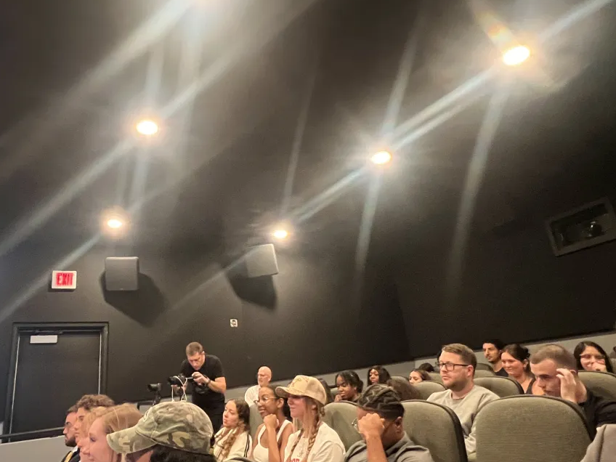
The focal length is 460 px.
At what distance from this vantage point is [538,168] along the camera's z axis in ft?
17.8

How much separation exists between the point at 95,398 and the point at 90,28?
2.44m

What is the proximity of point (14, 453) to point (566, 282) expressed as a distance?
6161 millimetres

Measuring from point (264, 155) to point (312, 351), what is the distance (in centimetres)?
384

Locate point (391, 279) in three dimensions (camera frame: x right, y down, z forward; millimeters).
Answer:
(1274, 805, 8209)

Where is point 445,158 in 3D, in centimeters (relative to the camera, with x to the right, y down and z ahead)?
(134, -76, 512)

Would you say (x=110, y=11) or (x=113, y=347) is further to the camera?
(x=113, y=347)

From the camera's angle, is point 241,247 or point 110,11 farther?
point 241,247

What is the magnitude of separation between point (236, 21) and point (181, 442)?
226cm

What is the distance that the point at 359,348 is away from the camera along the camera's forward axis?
752 centimetres

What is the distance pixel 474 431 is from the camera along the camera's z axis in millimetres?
1996

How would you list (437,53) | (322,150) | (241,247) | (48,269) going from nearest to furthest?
1. (437,53)
2. (322,150)
3. (48,269)
4. (241,247)

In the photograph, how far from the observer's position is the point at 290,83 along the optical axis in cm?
329

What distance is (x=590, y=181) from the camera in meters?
5.56

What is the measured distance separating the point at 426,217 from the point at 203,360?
3.71 metres

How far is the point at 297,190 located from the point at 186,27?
9.04 ft

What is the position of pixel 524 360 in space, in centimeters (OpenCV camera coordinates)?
(171, 107, 430)

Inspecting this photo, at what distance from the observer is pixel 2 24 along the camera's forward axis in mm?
2255

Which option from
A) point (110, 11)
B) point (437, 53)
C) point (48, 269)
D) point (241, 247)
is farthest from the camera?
point (241, 247)

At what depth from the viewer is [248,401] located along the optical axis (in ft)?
14.8

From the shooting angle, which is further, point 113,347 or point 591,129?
point 113,347

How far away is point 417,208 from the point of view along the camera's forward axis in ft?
21.3

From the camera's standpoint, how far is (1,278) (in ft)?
17.2
